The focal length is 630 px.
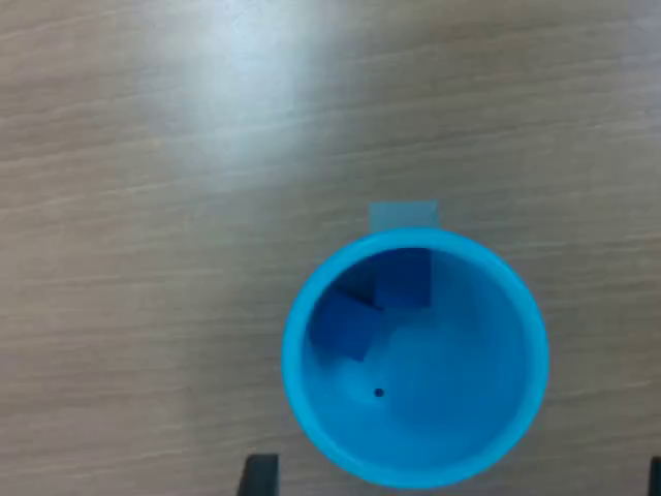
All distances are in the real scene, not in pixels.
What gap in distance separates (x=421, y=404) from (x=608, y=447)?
0.324 feet

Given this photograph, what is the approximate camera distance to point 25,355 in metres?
0.319

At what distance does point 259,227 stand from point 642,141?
0.615 feet

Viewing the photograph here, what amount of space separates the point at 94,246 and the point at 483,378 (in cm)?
19.6

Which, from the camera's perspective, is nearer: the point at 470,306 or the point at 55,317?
the point at 470,306

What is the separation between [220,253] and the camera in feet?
1.025

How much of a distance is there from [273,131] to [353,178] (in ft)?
0.148

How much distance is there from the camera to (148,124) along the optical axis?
12.16 inches

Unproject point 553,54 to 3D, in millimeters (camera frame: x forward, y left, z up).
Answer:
(300, -105, 92)

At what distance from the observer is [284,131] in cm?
30.7

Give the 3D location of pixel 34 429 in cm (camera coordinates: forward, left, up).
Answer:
(32.2, 14.9, -9.0)

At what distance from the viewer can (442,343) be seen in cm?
30.2

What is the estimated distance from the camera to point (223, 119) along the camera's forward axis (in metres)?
0.307

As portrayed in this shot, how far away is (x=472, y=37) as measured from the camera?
0.988 feet

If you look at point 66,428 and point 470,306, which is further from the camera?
point 66,428

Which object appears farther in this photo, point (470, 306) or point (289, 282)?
point (289, 282)

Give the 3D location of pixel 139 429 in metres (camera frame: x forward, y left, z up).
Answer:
(0.320, 0.095, -0.090)

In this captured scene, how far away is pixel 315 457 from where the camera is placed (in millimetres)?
319

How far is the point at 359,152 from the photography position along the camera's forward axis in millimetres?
307

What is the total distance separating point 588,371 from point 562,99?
0.432ft

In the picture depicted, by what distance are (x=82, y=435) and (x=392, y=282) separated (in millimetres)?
177
